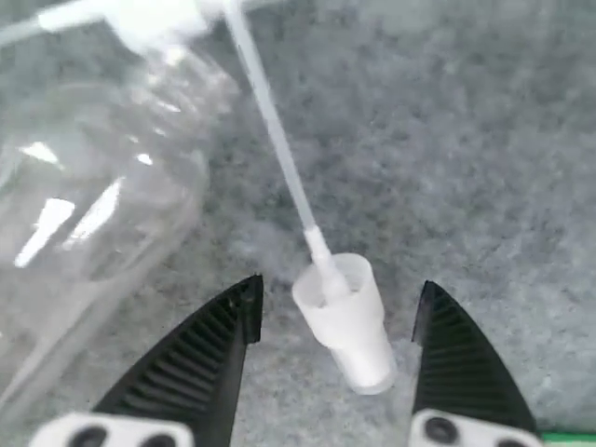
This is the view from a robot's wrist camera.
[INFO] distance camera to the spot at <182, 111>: 0.116 meters
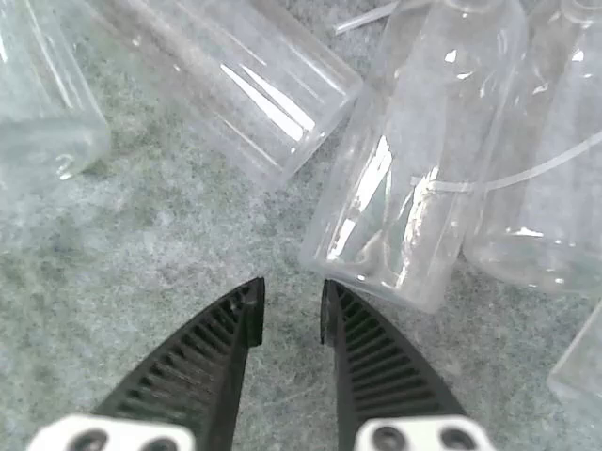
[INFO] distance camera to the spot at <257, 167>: 0.140 meters
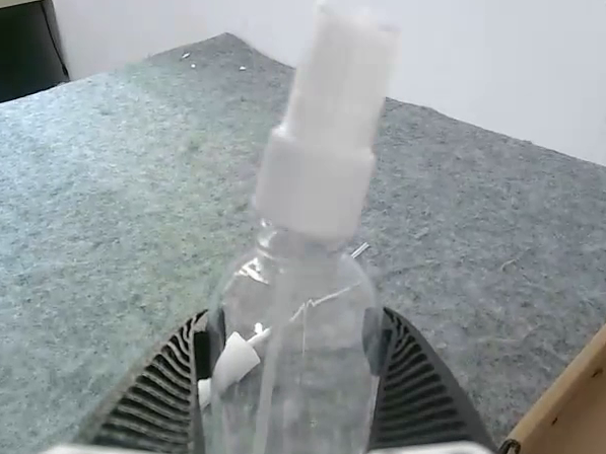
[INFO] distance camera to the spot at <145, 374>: 0.095 meters
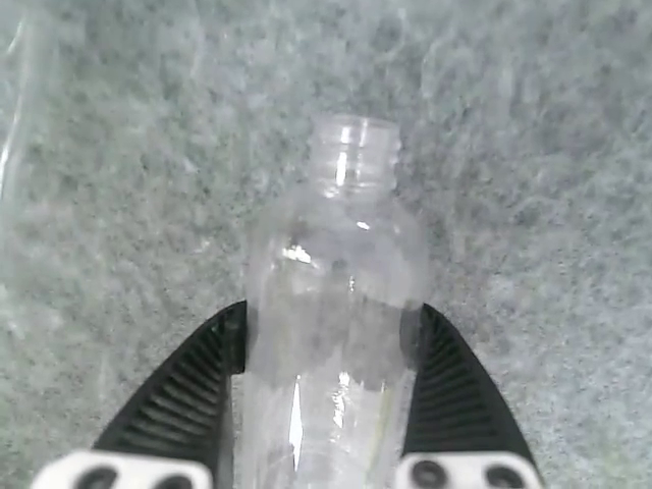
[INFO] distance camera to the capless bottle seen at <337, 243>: 0.120 meters
